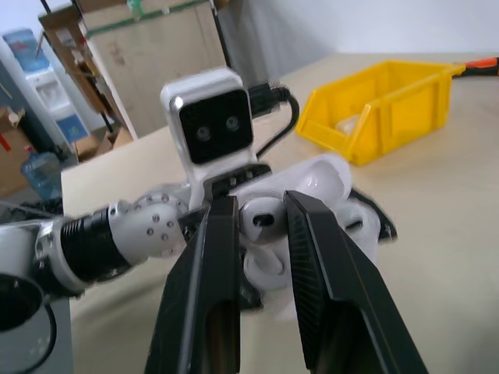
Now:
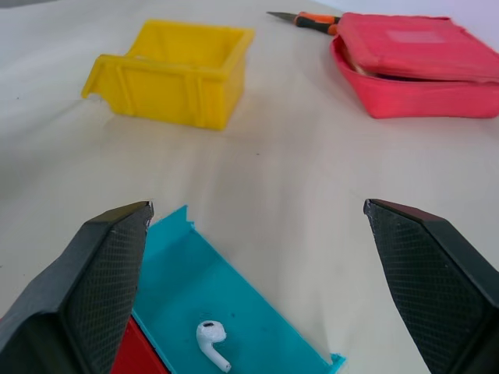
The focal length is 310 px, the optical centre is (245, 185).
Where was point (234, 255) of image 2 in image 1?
out of view
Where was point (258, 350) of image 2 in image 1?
out of view
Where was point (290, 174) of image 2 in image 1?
out of view
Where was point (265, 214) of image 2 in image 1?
out of view
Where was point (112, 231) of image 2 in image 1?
on the gripper
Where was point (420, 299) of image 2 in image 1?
on the gripper
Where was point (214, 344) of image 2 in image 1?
out of view
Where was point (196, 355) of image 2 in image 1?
out of view
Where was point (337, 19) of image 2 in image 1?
out of view
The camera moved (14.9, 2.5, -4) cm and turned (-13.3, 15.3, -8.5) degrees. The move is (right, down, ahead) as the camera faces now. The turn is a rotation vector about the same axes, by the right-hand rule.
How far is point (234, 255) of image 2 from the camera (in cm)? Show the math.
Match in image 1: out of view, so can't triangulate
Estimated depth ≈ 25.2 cm
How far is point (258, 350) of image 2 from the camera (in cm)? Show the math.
Match in image 1: out of view, so can't triangulate
Estimated depth ≈ 19.3 cm
